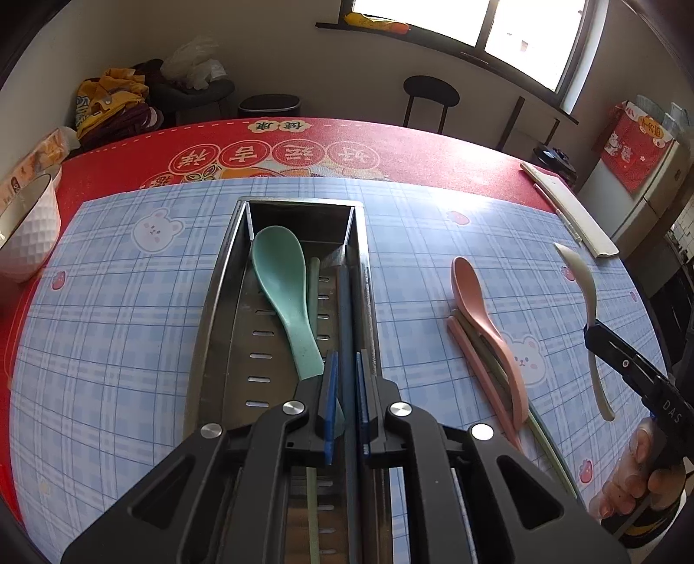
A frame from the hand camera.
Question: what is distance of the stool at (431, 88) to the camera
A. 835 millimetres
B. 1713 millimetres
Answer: A

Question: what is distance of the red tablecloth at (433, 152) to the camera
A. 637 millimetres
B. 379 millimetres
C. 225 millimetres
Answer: B

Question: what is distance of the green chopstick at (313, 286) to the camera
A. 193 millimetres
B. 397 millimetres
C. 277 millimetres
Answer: A

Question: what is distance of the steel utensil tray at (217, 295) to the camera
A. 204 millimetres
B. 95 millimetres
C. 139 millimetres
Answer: C

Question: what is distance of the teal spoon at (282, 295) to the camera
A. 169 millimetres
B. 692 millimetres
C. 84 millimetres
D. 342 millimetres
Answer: A

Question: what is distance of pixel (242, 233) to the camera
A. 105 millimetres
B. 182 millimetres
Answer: B

